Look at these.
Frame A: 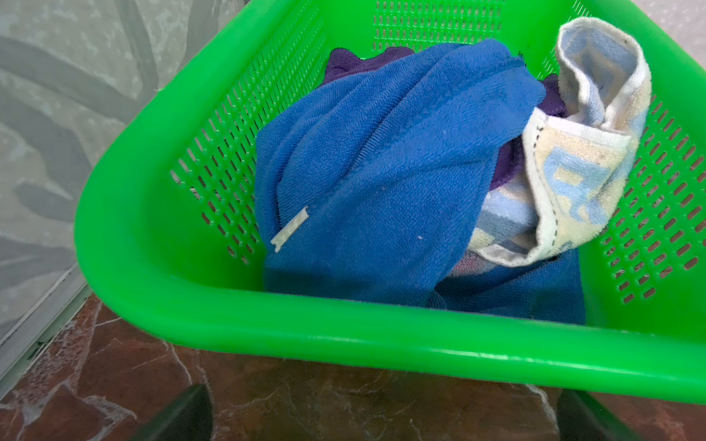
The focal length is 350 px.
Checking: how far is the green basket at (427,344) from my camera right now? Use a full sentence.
Seen from the camera, the green basket at (427,344) lies at a depth of 8.8 cm.
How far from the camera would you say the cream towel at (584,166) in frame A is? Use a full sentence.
Relative to the camera, the cream towel at (584,166) in frame A sits at a depth of 17.2 cm.
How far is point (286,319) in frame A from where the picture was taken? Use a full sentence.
In camera coordinates, point (286,319) in frame A has a depth of 9.4 cm.
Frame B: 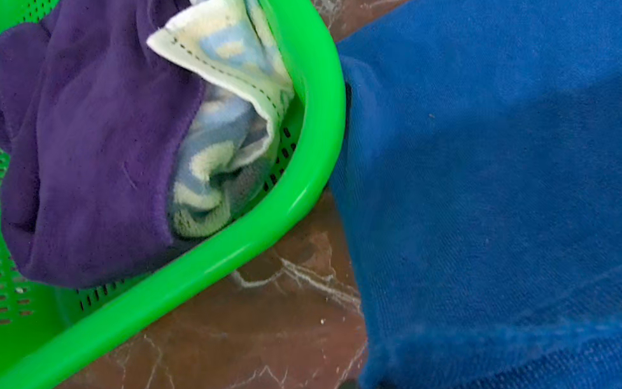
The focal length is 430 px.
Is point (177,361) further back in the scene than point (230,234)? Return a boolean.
true
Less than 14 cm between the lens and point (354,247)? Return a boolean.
false
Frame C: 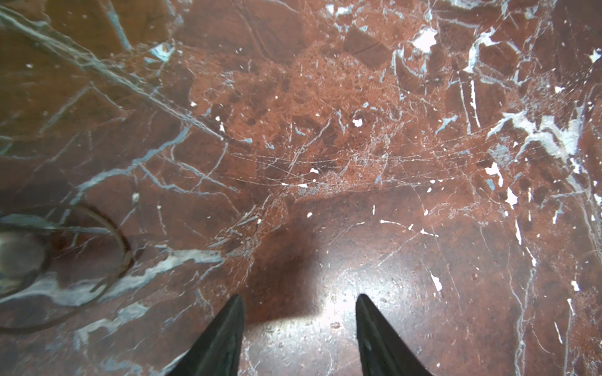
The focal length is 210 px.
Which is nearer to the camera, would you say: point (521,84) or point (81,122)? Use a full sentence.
Out of point (521,84) and point (81,122), closest to the camera is point (81,122).
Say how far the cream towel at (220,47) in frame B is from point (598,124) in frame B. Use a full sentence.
The distance separating the cream towel at (220,47) in frame B and point (598,124) in frame B is roughly 21.7 cm.
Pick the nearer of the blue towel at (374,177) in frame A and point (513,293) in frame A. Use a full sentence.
Out of the blue towel at (374,177) in frame A and point (513,293) in frame A, closest to the camera is the blue towel at (374,177) in frame A.
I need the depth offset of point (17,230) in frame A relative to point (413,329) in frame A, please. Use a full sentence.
How much farther point (17,230) in frame A is than point (413,329) in frame A from the camera: 16.8 cm.
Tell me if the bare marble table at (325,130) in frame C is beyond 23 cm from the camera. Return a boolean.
false
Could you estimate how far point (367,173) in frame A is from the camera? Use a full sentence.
Point (367,173) in frame A has a depth from the camera of 14.4 cm.
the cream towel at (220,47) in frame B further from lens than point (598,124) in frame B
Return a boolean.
true
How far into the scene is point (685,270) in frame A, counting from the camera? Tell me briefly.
Point (685,270) in frame A sits 14.2 cm from the camera.
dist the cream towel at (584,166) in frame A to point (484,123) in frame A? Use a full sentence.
The 3D distance between the cream towel at (584,166) in frame A and point (484,123) in frame A comes to 6.7 cm.
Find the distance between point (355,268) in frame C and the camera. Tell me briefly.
The depth of point (355,268) in frame C is 13.4 cm.
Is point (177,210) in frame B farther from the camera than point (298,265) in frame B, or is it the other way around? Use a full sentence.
Between point (177,210) in frame B and point (298,265) in frame B, the greater distance from the camera belongs to point (298,265) in frame B.
